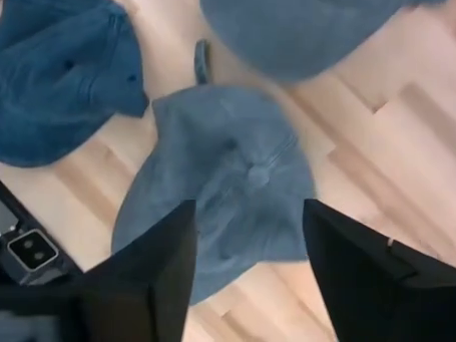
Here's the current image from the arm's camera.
If the two vertical halves of the frame changed places, would the blue hat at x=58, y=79 be found to the left of the centre line?
Answer:
No.
If you push the blue hat sideways from its left side, as seen from the camera, does it move away from the gripper or toward the gripper?
Answer:
Toward the gripper.
